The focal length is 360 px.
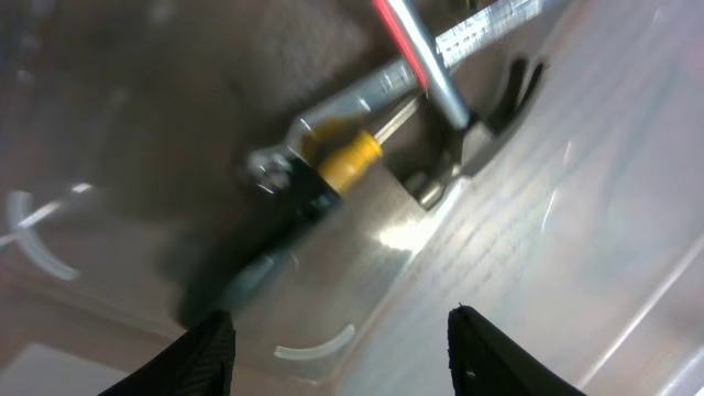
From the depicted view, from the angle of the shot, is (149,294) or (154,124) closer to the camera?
(154,124)

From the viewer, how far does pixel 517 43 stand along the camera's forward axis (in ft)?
0.459

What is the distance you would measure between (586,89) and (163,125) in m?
0.172

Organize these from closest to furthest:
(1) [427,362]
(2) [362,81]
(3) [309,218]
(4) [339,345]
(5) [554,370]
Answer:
(1) [427,362]
(2) [362,81]
(3) [309,218]
(4) [339,345]
(5) [554,370]

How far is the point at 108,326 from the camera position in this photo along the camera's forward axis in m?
0.157

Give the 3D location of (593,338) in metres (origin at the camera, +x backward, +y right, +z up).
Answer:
(-0.190, 0.129, -0.075)

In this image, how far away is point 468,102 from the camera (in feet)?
0.473

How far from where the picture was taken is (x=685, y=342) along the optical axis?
0.198 meters

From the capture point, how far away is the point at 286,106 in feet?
0.452

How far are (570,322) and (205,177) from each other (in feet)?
0.632

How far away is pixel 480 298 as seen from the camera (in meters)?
0.174

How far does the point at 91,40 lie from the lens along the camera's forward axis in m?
0.124

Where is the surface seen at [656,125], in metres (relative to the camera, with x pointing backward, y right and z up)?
(-0.157, 0.135, 0.033)

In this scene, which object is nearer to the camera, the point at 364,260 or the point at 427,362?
the point at 427,362

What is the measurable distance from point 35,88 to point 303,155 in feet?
0.323

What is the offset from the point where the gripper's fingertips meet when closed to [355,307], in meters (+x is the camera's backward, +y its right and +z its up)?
(-0.073, 0.002, -0.017)

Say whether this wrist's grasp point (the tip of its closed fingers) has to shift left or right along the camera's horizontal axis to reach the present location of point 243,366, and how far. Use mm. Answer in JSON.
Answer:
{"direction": "left", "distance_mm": 19}

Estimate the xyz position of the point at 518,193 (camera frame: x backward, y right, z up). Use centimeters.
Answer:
(-16.0, 7.4, 0.3)

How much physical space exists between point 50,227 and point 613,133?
0.240 m

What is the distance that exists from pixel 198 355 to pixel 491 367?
5.7 centimetres

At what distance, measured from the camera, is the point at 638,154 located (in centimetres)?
16.1

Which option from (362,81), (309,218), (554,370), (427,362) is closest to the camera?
(427,362)

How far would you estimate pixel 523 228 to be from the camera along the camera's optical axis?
0.543 feet

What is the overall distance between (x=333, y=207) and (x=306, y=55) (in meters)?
0.059

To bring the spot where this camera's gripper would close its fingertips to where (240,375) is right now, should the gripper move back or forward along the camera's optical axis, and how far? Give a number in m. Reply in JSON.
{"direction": "back", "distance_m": 0.034}

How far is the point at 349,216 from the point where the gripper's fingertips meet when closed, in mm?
64
